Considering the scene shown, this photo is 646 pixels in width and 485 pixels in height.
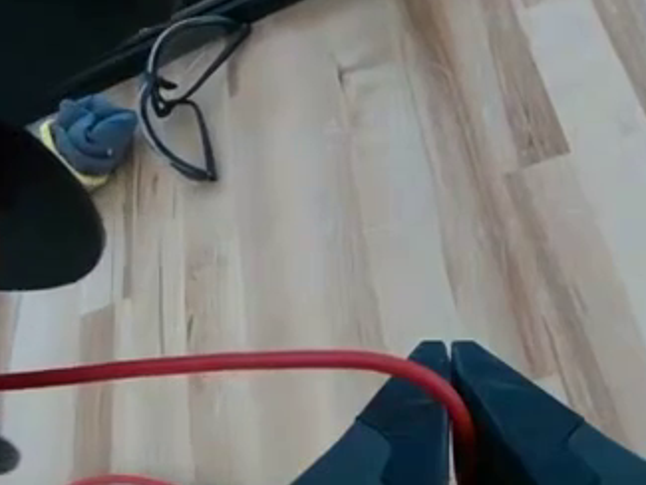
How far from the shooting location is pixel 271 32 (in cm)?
53.2

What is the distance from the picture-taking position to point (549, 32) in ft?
1.35

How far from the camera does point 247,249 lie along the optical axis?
44.4cm

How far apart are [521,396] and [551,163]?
1.042ft

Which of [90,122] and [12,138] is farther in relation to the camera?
[90,122]

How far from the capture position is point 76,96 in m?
0.59

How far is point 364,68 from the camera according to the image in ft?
1.54

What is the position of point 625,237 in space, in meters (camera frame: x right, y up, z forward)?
(0.163, 0.003, 0.331)

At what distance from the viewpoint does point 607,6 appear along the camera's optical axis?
1.313 feet

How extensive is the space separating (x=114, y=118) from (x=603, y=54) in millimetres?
356

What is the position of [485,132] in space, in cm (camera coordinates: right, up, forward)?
(10.3, 7.0, 39.9)

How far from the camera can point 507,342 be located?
0.34 metres

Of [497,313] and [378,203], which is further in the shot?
[378,203]

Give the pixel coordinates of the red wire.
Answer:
(187, 368)

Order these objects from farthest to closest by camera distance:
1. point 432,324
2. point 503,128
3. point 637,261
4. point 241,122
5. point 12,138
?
point 241,122
point 503,128
point 432,324
point 637,261
point 12,138

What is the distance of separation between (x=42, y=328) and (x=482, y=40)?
37.7cm

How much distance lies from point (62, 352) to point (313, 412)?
0.686 ft

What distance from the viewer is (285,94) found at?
494 millimetres
